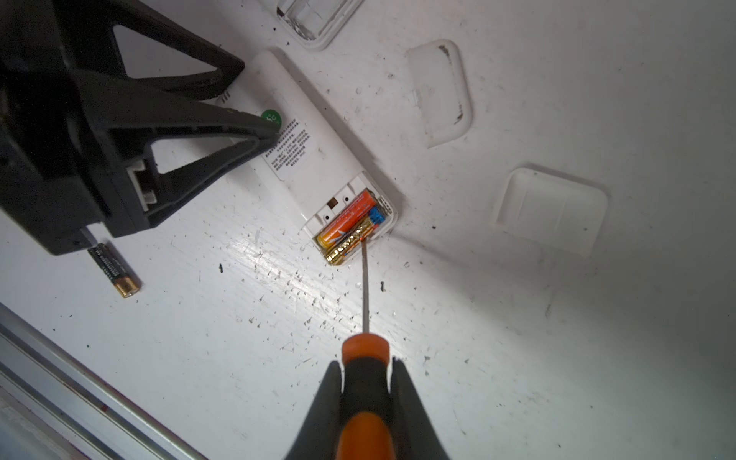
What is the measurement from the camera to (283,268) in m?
0.18

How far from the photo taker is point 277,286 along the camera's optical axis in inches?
7.14

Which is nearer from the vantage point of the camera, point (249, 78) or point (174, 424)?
point (249, 78)

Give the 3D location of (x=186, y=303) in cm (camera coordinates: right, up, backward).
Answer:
(-13.4, -5.4, -19.2)

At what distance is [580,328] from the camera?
0.16 m

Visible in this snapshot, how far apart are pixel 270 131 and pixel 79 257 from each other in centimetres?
19.6

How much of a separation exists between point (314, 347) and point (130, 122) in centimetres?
15.3

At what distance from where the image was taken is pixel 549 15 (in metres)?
0.15

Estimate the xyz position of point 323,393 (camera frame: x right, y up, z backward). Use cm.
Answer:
(-1.1, -4.1, -6.8)

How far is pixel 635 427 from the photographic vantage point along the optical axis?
157mm

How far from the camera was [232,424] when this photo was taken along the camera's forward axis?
7.67 inches

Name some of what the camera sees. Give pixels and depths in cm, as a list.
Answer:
- black battery [114,270]: 18.9 cm
- counter [518,338]: 16.2 cm

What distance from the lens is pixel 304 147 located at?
0.501 ft

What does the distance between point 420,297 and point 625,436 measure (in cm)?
14.7

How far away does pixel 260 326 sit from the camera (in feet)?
0.61

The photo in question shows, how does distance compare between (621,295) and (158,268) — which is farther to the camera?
(158,268)

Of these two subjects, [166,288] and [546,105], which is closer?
[546,105]

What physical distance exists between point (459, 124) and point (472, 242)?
0.07 meters
